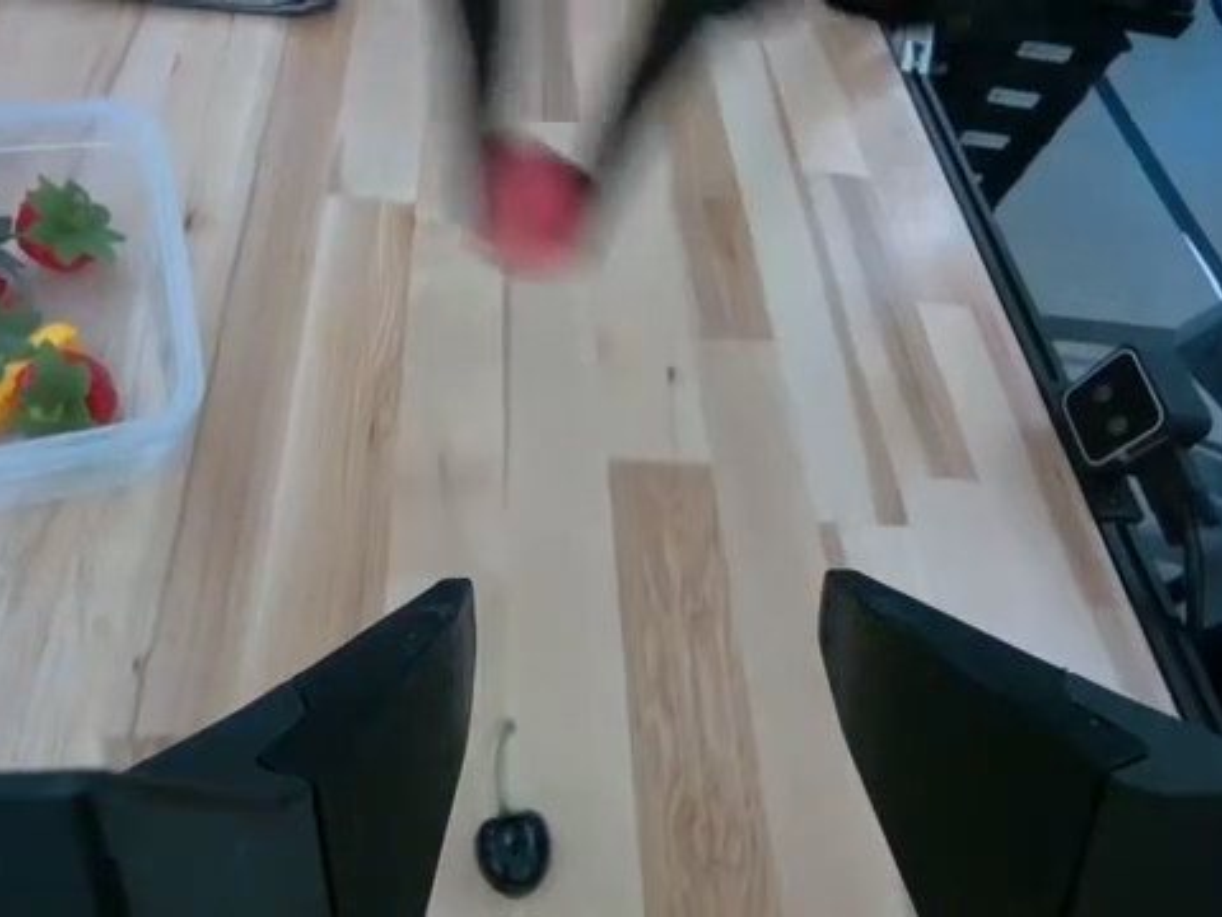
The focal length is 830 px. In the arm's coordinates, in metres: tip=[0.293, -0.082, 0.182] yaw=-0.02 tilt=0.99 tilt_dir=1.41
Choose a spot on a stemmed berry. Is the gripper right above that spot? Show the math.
Stemmed berry: pixel (510, 844)
Going straight down, the gripper lands at: (481, 872)
Offset right in the picture ≈ 0.009 m
Offset up in the picture ≈ 0.008 m
Picture right, in the arm's axes = (cos(yaw), sin(yaw)) = (cos(-0.02), sin(-0.02)) = (1.000, -0.020)
Picture up, in the arm's axes = (-sin(yaw), cos(yaw)) = (0.020, 1.000)
Move = offset right · picture right + offset up · picture up = 0.009 · (1.000, -0.020) + 0.008 · (0.020, 1.000) = (0.009, 0.008) m
New position = tip + move = (0.293, -0.082) + (0.009, 0.008) = (0.302, -0.074) m
Distance to move = √(0.009² + 0.008²) = 0.012 m
Lined up (within 0.02 m)? 0.012 < 0.02, so yes
